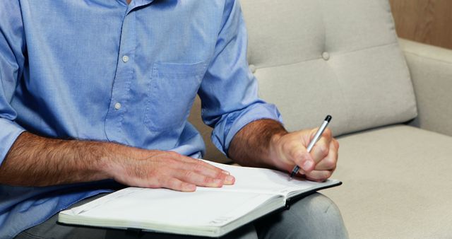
distance from camera to the pen at (313, 141) in meters? Just the number. 1.59
Compute the depth of the shirt cuff at (240, 122) in camera coordinates. (in meters) Just the number. 1.80
